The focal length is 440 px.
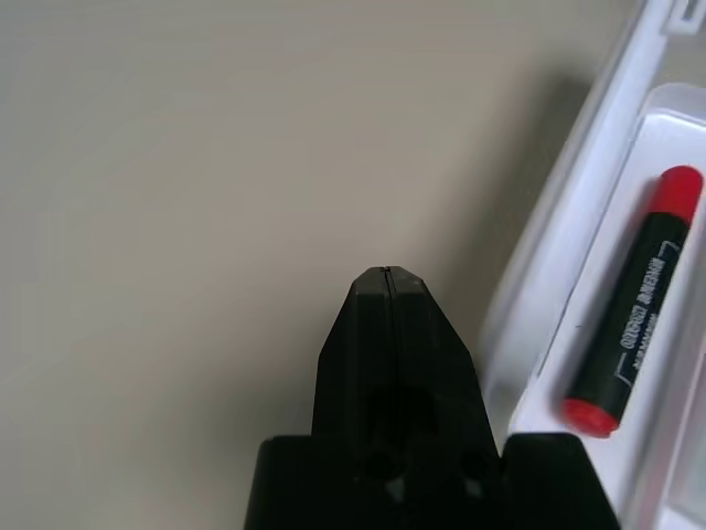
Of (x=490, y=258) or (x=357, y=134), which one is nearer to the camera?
(x=490, y=258)

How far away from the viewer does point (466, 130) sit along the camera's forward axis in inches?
8.37

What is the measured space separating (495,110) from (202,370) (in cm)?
18.3

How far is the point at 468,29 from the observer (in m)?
0.25

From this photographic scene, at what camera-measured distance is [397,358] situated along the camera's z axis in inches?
3.02

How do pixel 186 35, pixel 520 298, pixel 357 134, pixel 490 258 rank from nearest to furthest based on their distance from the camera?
1. pixel 520 298
2. pixel 490 258
3. pixel 357 134
4. pixel 186 35

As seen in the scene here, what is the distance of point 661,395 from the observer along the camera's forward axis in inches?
5.95

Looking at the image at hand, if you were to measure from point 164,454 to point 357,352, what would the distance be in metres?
0.12

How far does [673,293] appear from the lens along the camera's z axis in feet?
0.55

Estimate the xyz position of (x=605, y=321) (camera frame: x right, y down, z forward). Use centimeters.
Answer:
(9.1, 2.0, 15.7)

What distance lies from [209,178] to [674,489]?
0.22m

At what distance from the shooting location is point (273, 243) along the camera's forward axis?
0.19m

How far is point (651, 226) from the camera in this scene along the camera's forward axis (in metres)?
0.17

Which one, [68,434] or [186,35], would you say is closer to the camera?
[68,434]

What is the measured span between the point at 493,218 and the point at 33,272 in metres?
0.21

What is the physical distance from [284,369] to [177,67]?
0.19m

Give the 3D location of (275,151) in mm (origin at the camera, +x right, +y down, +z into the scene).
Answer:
(-39, -57, 213)

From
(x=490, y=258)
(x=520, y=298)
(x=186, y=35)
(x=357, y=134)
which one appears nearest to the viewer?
(x=520, y=298)

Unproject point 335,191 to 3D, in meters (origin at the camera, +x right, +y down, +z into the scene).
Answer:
(-0.009, -0.035, 0.201)

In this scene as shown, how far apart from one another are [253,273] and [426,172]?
9.1 cm

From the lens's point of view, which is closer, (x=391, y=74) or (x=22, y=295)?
(x=22, y=295)

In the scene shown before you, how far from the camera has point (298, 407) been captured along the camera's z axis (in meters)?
0.16

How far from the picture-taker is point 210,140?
219mm
